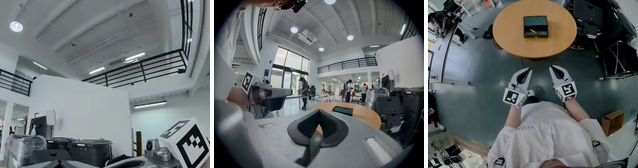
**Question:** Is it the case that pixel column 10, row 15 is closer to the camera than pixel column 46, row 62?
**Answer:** yes

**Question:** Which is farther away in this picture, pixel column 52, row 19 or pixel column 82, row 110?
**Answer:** pixel column 52, row 19

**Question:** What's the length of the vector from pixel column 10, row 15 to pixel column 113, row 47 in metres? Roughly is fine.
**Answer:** 5.6

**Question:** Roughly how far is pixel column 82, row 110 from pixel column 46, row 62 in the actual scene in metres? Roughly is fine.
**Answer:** 4.4

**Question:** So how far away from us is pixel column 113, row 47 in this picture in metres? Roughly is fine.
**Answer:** 6.9

